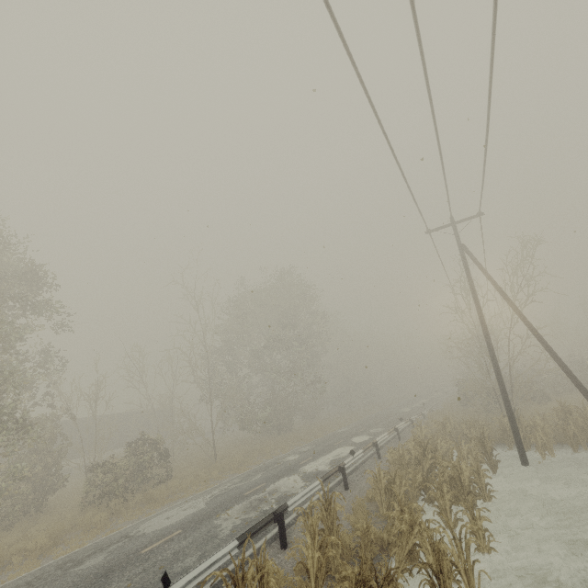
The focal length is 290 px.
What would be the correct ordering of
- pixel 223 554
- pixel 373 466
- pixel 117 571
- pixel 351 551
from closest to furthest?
pixel 223 554
pixel 351 551
pixel 117 571
pixel 373 466

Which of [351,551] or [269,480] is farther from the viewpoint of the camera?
[269,480]

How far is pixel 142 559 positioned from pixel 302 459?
37.6 ft

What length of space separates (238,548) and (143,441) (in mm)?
14758

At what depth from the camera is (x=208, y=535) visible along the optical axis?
10.1 meters

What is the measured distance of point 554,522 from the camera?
348 inches

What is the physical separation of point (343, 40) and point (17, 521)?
78.5ft

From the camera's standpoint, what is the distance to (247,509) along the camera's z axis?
11.9m

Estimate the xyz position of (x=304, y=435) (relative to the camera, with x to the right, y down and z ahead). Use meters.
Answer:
(1.09, 14.50, 30.23)

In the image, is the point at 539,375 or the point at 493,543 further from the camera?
the point at 539,375

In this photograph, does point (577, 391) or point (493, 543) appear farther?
point (577, 391)

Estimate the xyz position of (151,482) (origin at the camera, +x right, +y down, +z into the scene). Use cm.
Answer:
(-930, 1229, 1914)

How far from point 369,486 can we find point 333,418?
1161 inches

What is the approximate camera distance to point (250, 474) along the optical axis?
58.1ft

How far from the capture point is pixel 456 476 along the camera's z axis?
1002 centimetres

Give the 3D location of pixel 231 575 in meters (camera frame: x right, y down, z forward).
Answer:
(-1.06, 4.74, 4.95)

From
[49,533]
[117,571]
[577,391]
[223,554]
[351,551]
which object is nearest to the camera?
[223,554]

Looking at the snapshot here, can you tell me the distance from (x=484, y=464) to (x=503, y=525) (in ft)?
18.9

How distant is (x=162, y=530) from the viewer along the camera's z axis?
11.1 m

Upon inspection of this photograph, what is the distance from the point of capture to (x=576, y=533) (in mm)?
8164

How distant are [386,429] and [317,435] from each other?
755cm

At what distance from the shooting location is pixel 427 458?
12.4 metres
